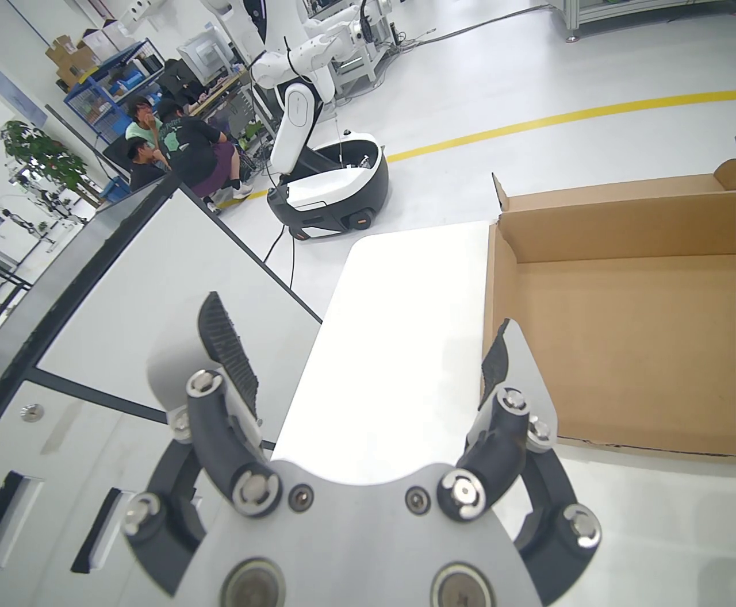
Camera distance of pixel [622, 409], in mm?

216mm

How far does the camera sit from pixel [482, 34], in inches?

100.5in

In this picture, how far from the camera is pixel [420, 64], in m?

2.755m

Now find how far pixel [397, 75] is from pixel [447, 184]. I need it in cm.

222.2cm

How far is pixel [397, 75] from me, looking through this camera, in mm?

2863mm

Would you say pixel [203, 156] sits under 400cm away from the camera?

yes

